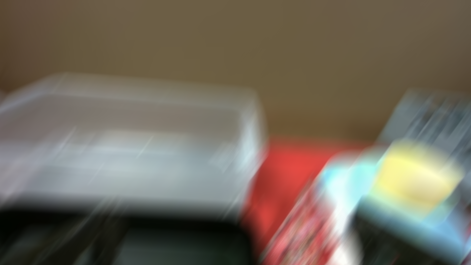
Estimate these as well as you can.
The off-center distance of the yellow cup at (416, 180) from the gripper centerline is 215 mm to the right.
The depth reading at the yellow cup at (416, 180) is 280 mm.
